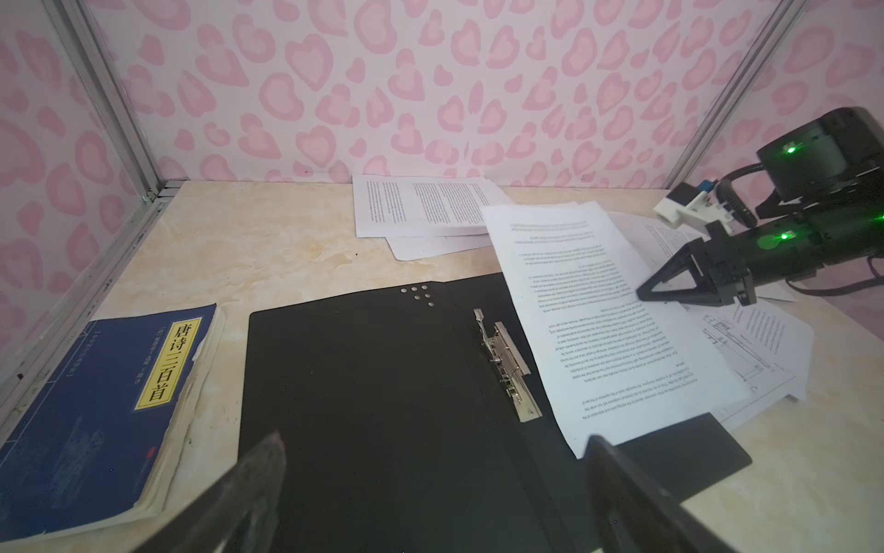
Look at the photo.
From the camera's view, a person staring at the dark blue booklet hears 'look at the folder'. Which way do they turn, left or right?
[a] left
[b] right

b

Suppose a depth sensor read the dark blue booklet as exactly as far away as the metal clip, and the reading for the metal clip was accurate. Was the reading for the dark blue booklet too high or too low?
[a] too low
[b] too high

b

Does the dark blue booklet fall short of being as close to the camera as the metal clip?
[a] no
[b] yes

a

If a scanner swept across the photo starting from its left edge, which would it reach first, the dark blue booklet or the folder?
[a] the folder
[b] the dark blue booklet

b

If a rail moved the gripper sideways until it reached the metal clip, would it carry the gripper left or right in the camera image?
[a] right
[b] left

a

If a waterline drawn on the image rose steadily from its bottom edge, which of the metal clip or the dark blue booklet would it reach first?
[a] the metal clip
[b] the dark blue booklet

b

